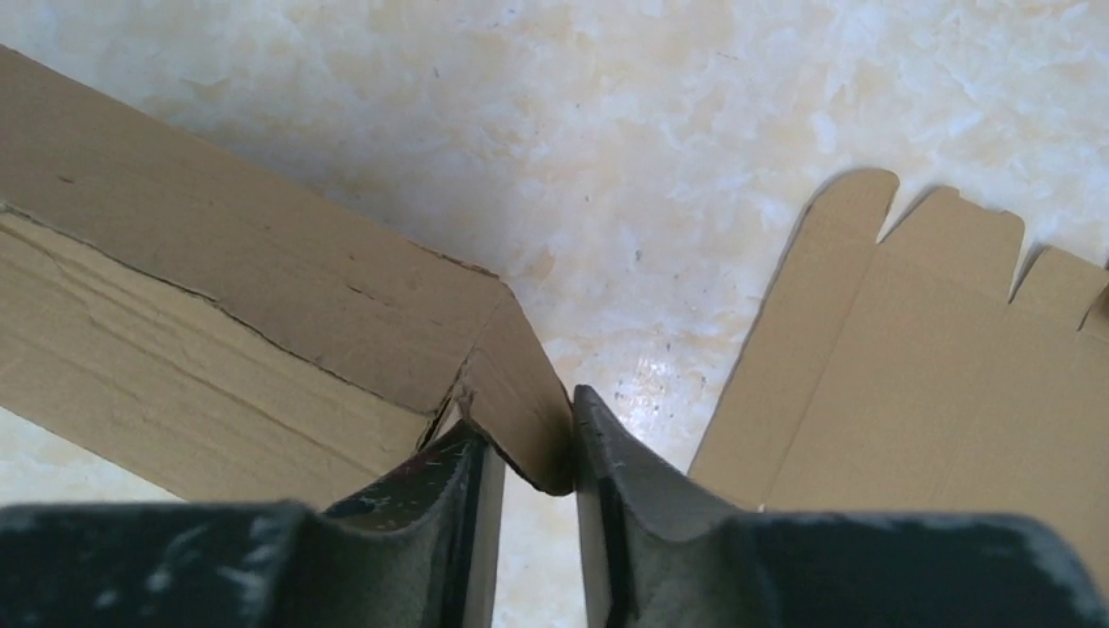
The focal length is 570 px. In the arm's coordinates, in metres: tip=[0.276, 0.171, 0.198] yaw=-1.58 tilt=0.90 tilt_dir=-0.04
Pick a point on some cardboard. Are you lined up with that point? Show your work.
Cardboard: pixel (914, 399)
Going straight down, the gripper lands at: (533, 362)
Error right in the image ≈ 0.232 m
Error up in the image ≈ -0.022 m
Image right, in the arm's axes = (cos(yaw), sin(yaw)) = (cos(-1.58), sin(-1.58)) = (-0.009, -1.000)
Image up, in the arm's axes = (-sin(yaw), cos(yaw)) = (1.000, -0.009)
Move = error right × image right + error up × image up = 0.232 × (-0.009, -1.000) + (-0.022) × (1.000, -0.009) = (-0.024, -0.232) m
Goal = tip + move = (0.276, 0.171) + (-0.024, -0.232) = (0.252, -0.061) m
Distance to move = √((-0.024)² + (-0.232)²) = 0.233 m
Lined up (within 0.02 m)? 0.233 ≥ 0.02, so no
